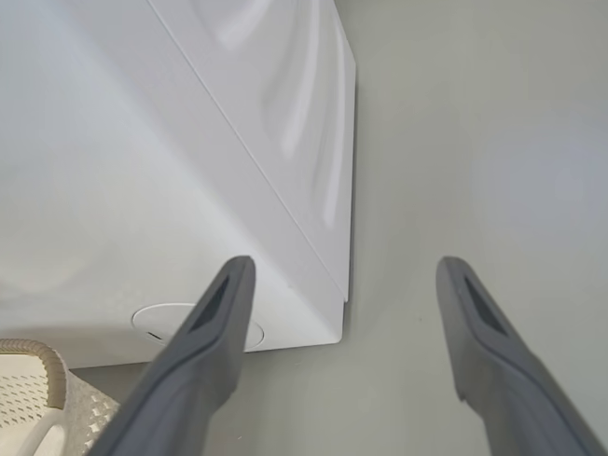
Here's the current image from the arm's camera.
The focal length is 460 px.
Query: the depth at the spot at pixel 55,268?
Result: 312 mm
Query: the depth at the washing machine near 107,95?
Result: 185 mm
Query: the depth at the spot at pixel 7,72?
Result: 180 mm
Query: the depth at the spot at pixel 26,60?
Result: 174 mm
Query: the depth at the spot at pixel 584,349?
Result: 322 mm
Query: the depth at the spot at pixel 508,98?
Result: 485 mm
